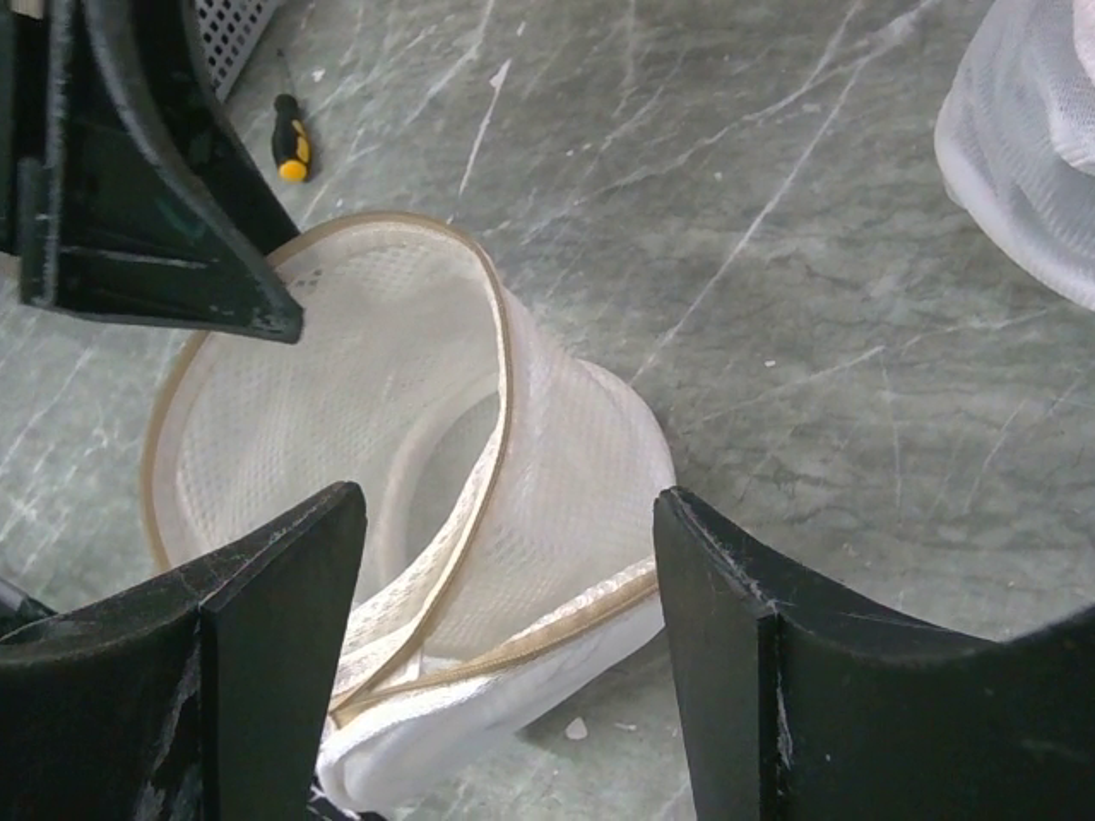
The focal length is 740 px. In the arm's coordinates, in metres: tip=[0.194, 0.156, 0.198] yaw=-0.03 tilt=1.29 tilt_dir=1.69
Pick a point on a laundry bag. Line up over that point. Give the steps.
Laundry bag: at (430, 402)
Going straight down, the gripper lands at: (742, 603)
Error right in the picture: about -0.127 m
Error up in the picture: about 0.095 m
Picture right, in the arm's axes = (cos(yaw), sin(yaw)) = (cos(-0.03), sin(-0.03)) = (1.000, -0.030)
Picture up, in the arm's axes = (-sin(yaw), cos(yaw)) = (0.030, 1.000)
Move = error right * picture right + error up * picture up = -0.127 * (1.000, -0.030) + 0.095 * (0.030, 1.000) = (-0.124, 0.099) m
Target = tip + move = (0.194, 0.156) + (-0.124, 0.099) = (0.070, 0.255) m
Length of the move = sqrt((-0.124)^2 + 0.099^2) = 0.159 m
Lined up before the move (within 0.02 m)? 0.159 >= 0.02, so no
